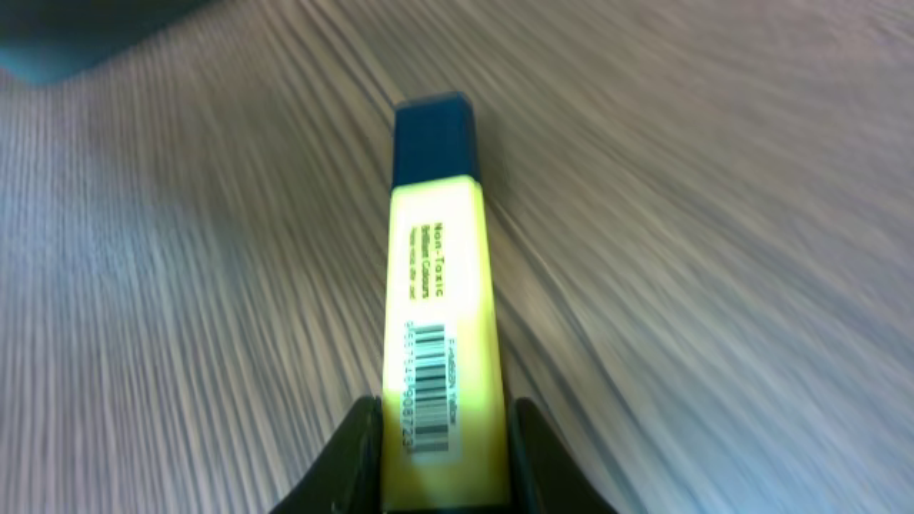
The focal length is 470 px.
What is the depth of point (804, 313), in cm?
10.4
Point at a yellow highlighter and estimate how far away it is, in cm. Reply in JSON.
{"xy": [443, 397], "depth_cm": 9.0}
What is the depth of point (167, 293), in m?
0.142
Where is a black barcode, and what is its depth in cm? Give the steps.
Pixel: (430, 426)
Edges: (429, 326), (429, 451)
Apparent size = 451 - 326 = 125 px
True size ≈ 2.5 cm
Distance from the camera = focal length * true size / apparent size = 470 * 2.5 / 125 = 9.4 cm
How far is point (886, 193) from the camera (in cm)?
11.4
